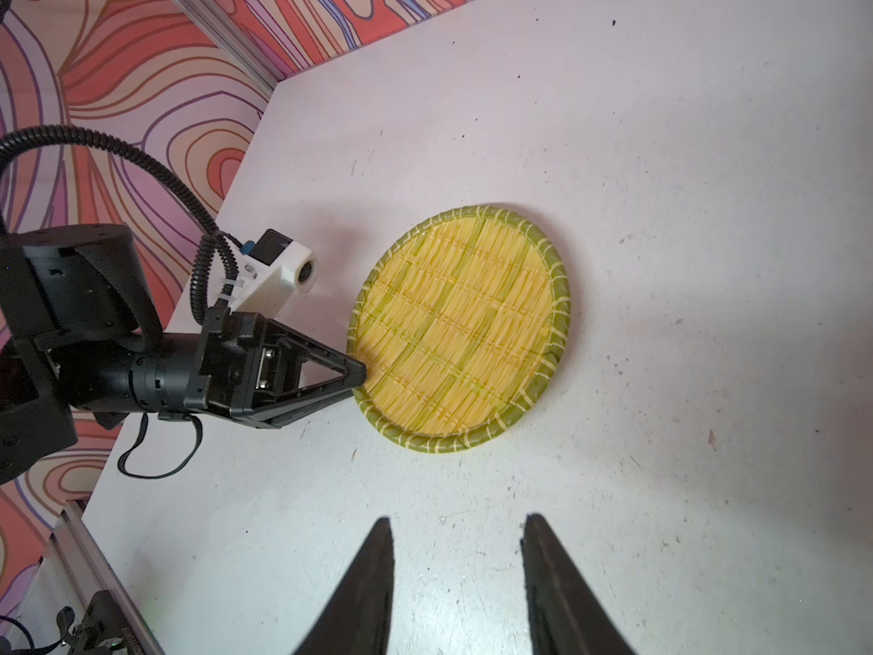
**How deep is the yellow plate at (457, 335) relative to the fingertips, in the gripper's pointing direction?**
The approach-axis offset between the TCP and the yellow plate at (457, 335) is 7 in.

**Is the robot's tool lined up with the yellow plate at (457, 335), allowing 1 in of error?**
No.

